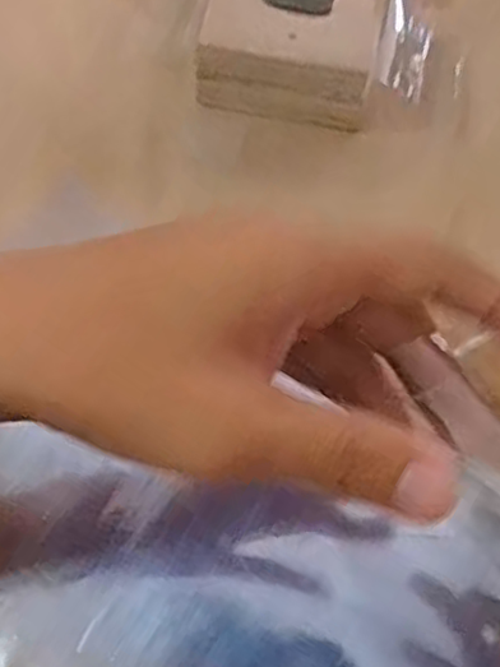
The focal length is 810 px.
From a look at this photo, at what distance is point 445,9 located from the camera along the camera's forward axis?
1.437ft

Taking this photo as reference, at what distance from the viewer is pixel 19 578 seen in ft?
0.92

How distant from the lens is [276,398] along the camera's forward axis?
19.1 cm

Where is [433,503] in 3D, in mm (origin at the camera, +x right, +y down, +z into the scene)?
(43, 40, 189)

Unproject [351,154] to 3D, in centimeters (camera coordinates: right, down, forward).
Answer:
(4.6, -8.0, 37.8)

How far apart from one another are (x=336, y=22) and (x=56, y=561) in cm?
26.6

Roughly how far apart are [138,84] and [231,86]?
0.165 ft

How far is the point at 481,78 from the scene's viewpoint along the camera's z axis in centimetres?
41.0

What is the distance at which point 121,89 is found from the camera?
403mm

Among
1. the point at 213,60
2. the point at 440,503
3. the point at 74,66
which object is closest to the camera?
the point at 440,503

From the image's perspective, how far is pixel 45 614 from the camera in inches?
10.89

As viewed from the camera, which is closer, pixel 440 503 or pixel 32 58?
pixel 440 503

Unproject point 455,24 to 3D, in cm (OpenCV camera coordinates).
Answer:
(10.5, -15.5, 43.2)

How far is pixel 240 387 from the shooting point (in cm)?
19.0

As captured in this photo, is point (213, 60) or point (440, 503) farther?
point (213, 60)

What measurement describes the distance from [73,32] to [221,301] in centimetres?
28.4

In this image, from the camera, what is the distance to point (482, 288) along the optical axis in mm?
223

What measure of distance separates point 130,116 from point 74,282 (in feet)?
0.72

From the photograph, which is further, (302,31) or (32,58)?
(32,58)

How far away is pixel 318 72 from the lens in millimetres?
374

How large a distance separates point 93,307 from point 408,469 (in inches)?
3.32

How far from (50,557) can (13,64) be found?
25.4 cm

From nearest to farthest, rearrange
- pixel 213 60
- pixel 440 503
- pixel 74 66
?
pixel 440 503, pixel 213 60, pixel 74 66
